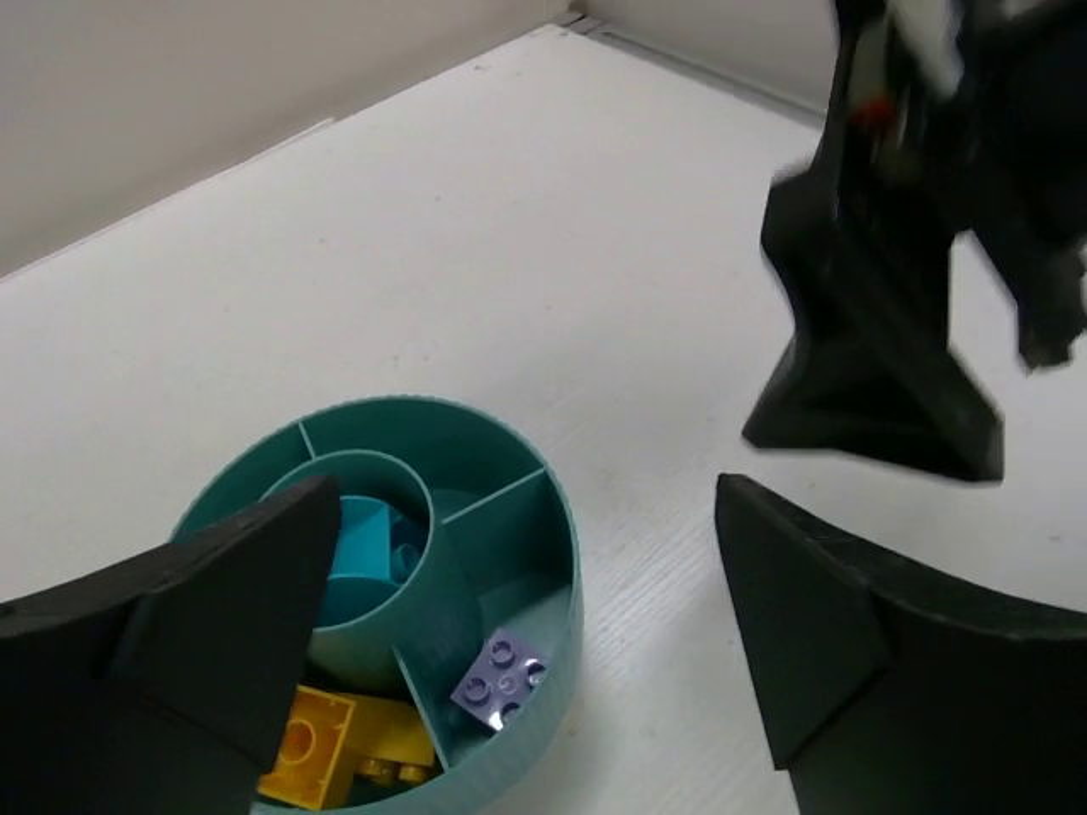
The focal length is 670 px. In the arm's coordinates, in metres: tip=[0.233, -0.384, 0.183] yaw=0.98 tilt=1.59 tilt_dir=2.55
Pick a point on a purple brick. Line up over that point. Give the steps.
Purple brick: pixel (501, 678)
Spot straight below the gripper: (557, 653)
Error right in the image ≈ -0.022 m
Error up in the image ≈ -0.001 m
Image right, in the arm's axes = (cos(yaw), sin(yaw)) = (cos(0.98), sin(0.98)) = (0.557, 0.830)
Image up, in the arm's axes = (-sin(yaw), cos(yaw)) = (-0.830, 0.557)
Move = error right × image right + error up × image up = -0.022 × (0.557, 0.830) + (-0.001) × (-0.830, 0.557) = (-0.011, -0.019) m
Goal = tip + move = (0.233, -0.384) + (-0.011, -0.019) = (0.222, -0.403) m
Length of the move = √((-0.011)² + (-0.019)²) = 0.022 m
Already lined up (within 0.02 m)? 0.022 ≥ 0.02, so no
